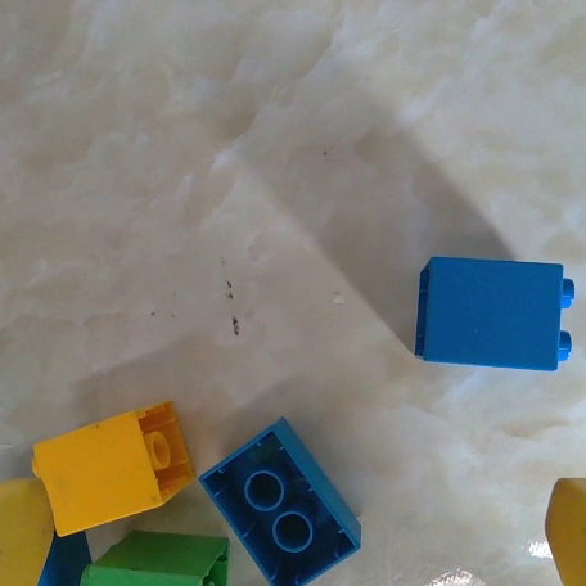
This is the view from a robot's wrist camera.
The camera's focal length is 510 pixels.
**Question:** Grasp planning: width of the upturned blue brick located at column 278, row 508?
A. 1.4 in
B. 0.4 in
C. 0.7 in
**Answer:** A

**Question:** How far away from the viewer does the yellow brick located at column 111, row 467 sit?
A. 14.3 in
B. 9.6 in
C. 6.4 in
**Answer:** C

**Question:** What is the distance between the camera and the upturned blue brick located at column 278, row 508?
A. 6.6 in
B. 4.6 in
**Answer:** A

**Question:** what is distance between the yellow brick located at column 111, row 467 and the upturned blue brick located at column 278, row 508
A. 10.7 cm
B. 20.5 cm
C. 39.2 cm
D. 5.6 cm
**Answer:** D

